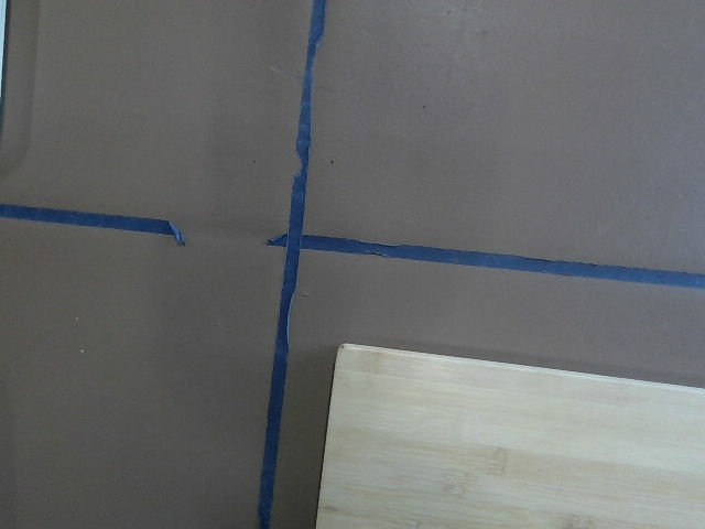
Q: Camera-to-point at <21, 98> range?
A: Approx. 36.7 cm.
Q: Distance of the point at <683, 339> from the lens?
A: Approx. 35.1 cm.
Q: How far does the camera sit from the point at <123, 182>?
A: Approx. 36.5 cm.
Q: Can you tell if the point at <18, 331> is more than 70 cm away from the camera?
A: Nope.
